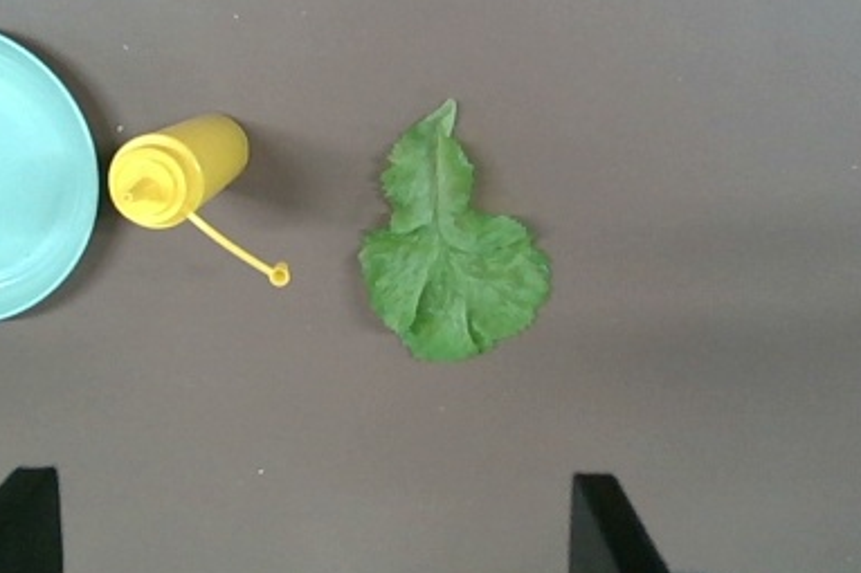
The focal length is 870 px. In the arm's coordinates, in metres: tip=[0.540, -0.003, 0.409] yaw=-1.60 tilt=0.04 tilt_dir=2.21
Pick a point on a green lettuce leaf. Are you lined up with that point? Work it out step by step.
Green lettuce leaf: pixel (457, 275)
Where the gripper would land: (377, 181)
Error right in the picture ~ 0.051 m
Error up in the picture ~ -0.062 m
Picture right, in the arm's axes = (cos(yaw), sin(yaw)) = (cos(-1.60), sin(-1.60)) = (-0.029, -1.000)
Picture up, in the arm's axes = (-sin(yaw), cos(yaw)) = (1.000, -0.029)
Move = error right * picture right + error up * picture up = 0.051 * (-0.029, -1.000) + (-0.062) * (1.000, -0.029) = (-0.063, -0.049) m
New position = tip + move = (0.540, -0.003) + (-0.063, -0.049) = (0.477, -0.052) m
Length of the move = sqrt((-0.063)**2 + (-0.049)**2) = 0.080 m
Lined up (within 0.02 m)? 0.080 >= 0.02, so no
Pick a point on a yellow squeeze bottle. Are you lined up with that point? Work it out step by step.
Yellow squeeze bottle: pixel (178, 167)
Where the gripper would land: (377, 181)
Error right in the picture ~ -0.092 m
Error up in the picture ~ 0.028 m
Picture right, in the arm's axes = (cos(yaw), sin(yaw)) = (cos(-1.60), sin(-1.60)) = (-0.029, -1.000)
Picture up, in the arm's axes = (-sin(yaw), cos(yaw)) = (1.000, -0.029)
Move = error right * picture right + error up * picture up = -0.092 * (-0.029, -1.000) + 0.028 * (1.000, -0.029) = (0.031, 0.091) m
New position = tip + move = (0.540, -0.003) + (0.031, 0.091) = (0.571, 0.088) m
Length of the move = sqrt(0.031**2 + 0.091**2) = 0.096 m
Lined up (within 0.02 m)? 0.096 >= 0.02, so no
